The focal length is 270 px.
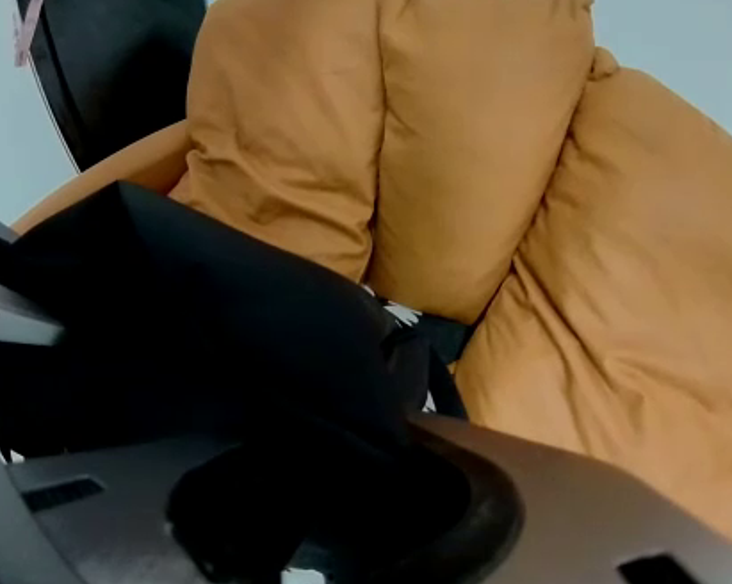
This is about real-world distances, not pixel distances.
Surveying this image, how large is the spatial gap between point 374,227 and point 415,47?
7.05 inches

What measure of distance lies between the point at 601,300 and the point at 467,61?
20.6 centimetres

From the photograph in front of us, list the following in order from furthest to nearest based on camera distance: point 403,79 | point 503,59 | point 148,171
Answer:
point 148,171
point 403,79
point 503,59

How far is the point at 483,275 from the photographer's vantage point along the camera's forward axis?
0.827 ft

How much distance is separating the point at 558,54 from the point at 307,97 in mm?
229

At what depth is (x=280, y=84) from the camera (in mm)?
231

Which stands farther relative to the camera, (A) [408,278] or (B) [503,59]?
(A) [408,278]

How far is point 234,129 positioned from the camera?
0.898 feet

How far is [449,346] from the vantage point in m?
0.30

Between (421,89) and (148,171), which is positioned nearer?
(421,89)

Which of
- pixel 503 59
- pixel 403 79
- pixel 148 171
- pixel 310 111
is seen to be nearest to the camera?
pixel 503 59

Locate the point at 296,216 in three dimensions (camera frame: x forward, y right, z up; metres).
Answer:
(0.280, -0.076, 0.082)

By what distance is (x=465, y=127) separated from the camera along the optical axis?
18.1cm

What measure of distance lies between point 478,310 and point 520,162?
160 millimetres

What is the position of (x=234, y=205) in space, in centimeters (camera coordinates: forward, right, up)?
(29.1, -15.8, 10.2)

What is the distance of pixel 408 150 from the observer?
0.702ft

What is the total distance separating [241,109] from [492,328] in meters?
0.36

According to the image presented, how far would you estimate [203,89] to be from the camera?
27.2cm

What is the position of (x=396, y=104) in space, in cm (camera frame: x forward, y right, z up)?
(20.4, 2.8, 16.5)

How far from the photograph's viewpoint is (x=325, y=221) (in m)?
0.28

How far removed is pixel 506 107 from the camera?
6.44 inches

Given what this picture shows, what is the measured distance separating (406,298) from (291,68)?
28.4 centimetres

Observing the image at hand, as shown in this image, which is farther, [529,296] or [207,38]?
[207,38]
